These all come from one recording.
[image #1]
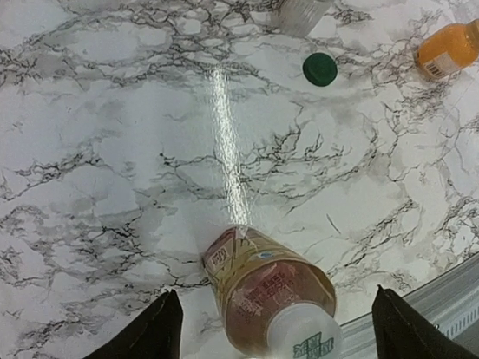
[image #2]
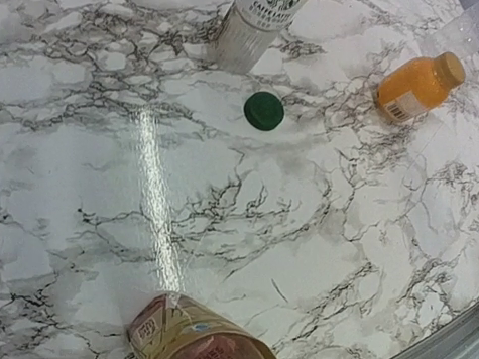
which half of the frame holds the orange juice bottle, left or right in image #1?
Right.
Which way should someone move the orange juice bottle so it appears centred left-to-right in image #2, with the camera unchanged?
Left.
